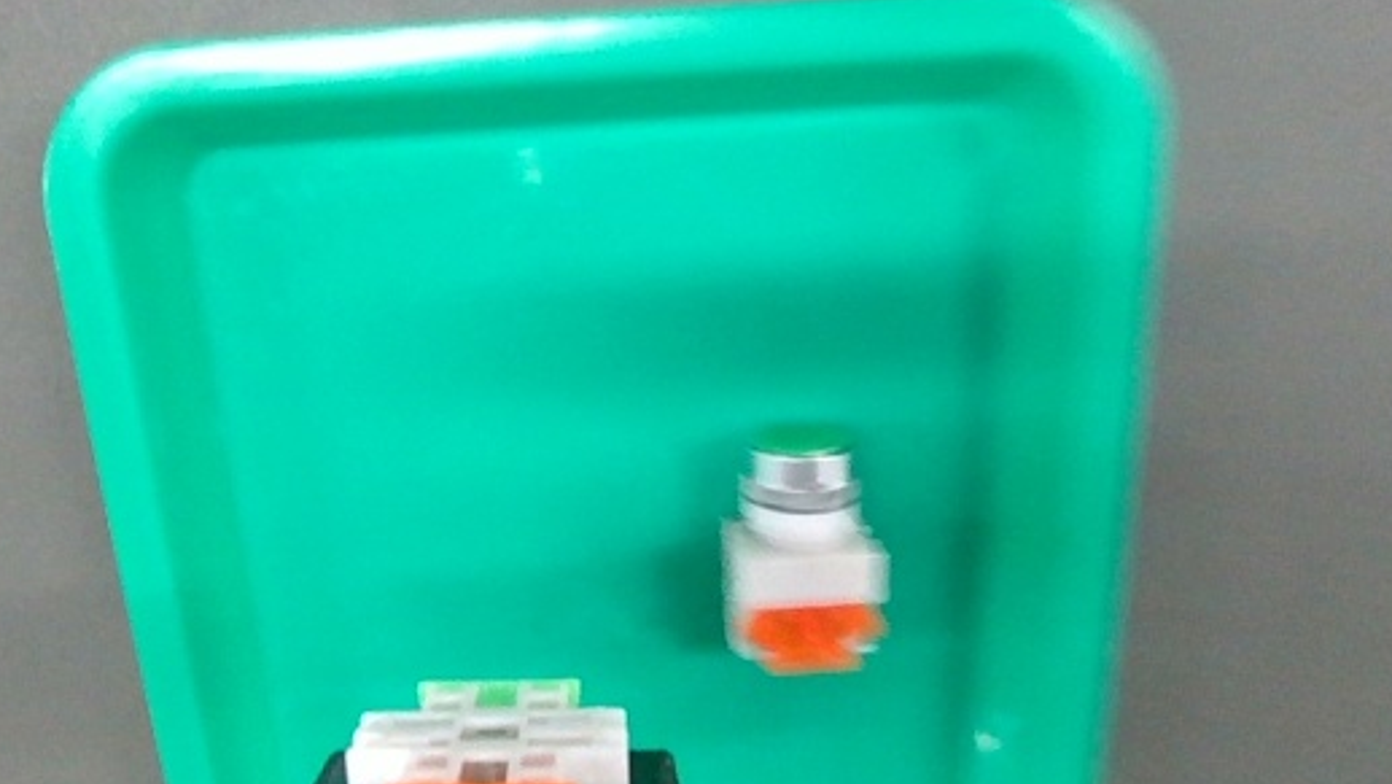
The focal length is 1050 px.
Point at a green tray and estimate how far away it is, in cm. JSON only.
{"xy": [448, 308], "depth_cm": 27.9}
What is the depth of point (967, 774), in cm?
31.8
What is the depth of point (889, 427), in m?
0.29
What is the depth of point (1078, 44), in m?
0.23
